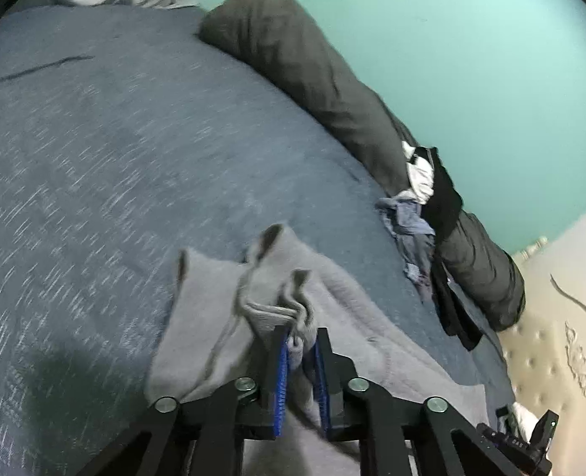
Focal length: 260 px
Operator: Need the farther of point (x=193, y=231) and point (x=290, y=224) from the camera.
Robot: Point (x=290, y=224), I'd say.
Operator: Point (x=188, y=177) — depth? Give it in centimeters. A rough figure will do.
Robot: 21 cm from the camera.
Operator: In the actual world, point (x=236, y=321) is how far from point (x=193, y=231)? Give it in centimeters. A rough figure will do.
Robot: ~8 cm
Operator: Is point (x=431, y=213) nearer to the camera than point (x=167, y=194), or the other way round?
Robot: That would be point (x=167, y=194).
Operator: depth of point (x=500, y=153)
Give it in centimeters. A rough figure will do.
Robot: Its depth is about 81 cm.
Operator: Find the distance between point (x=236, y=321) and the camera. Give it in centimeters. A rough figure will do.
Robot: Maybe 13 cm.
